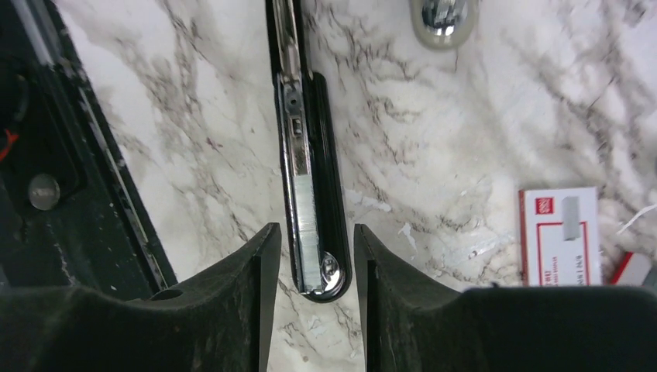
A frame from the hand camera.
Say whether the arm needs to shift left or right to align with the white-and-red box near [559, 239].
right
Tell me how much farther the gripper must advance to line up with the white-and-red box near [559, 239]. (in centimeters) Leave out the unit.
2
